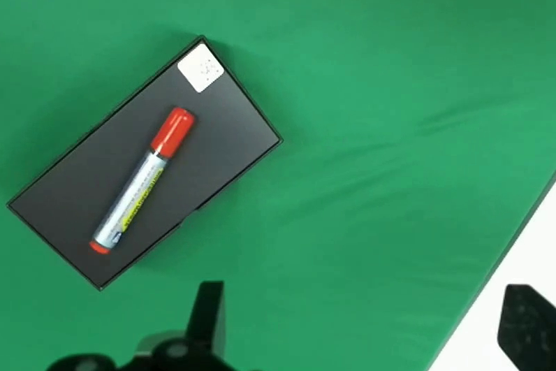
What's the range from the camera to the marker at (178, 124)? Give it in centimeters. The depth is 38 cm.
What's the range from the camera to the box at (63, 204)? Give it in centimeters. The depth is 40 cm.
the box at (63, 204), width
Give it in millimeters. 97 mm
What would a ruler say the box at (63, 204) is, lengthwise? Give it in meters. It measures roughly 0.20 m.
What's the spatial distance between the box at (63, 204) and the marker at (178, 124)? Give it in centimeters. Close to 11 cm.
